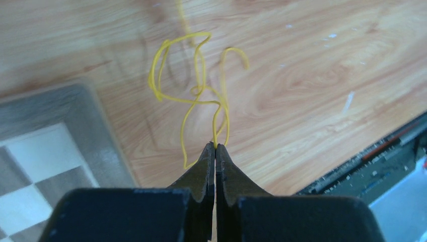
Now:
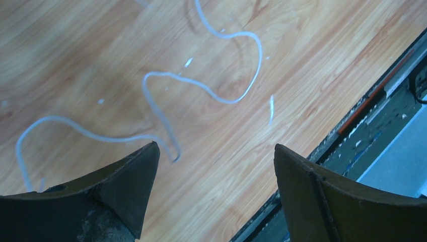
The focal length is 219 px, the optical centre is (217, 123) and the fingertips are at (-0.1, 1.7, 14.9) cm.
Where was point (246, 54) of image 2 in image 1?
[355, 52]
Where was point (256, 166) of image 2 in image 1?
[323, 141]
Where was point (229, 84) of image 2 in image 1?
[340, 65]
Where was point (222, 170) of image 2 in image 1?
[302, 131]
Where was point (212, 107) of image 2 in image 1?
[327, 75]
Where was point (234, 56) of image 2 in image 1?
[349, 49]
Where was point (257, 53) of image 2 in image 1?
[359, 56]
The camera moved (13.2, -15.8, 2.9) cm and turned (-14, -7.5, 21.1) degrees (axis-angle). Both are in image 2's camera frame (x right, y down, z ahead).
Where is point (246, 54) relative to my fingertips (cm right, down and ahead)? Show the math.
Same point in image 1: (355, 52)
Lens distortion: small
With the camera's turn undone = (355, 52) rotated by (14, 7.5, -21.1) degrees = (369, -91)
Shift in y = -91 - 54 = -145 px
Pixels from centre = -91 - 123 = -214 px
Depth = (focal length · move down - pixels from centre · move ahead) / shift = (219 · (-15.8) - (-214) · 2.9) / (-145) = (-3460.2 - (-620.6)) / (-145) = -2839.6 / (-145) = 19.6 cm
Right of the camera = (x - centre x) · depth / focal length = (246 - 217) · 19.6 / 219 = 2.6 cm
Down from the camera = (y - centre y) · depth / focal length = (54 - 123) · 19.6 / 219 = -6.2 cm
Offset = (right, down, depth) - fingertips = (2.6, -6.2, 19.6) - (-0.1, 1.7, 14.9) = (2.7, -7.9, 4.7) cm
Between the fingers? no
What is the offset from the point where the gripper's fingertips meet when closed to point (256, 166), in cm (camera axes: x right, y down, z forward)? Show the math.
Same point in image 1: (323, 141)
Lens distortion: small
With the camera's turn undone = (323, 141) rotated by (14, 7.5, -21.1) degrees = (354, 38)
Shift in y = 38 - 166 = -128 px
Pixels from centre = 38 - 123 = -85 px
Depth = (focal length · move down - pixels from centre · move ahead) / shift = (219 · (-15.8) - (-85) · 2.9) / (-128) = (-3460.2 - (-246.5)) / (-128) = -3213.7 / (-128) = 25.1 cm
Right of the camera = (x - centre x) · depth / focal length = (256 - 217) · 25.1 / 219 = 4.5 cm
Down from the camera = (y - centre y) · depth / focal length = (166 - 123) · 25.1 / 219 = 4.9 cm
Offset = (right, down, depth) - fingertips = (4.5, 4.9, 25.1) - (-0.1, 1.7, 14.9) = (4.6, 3.2, 10.2) cm
Between the fingers? no
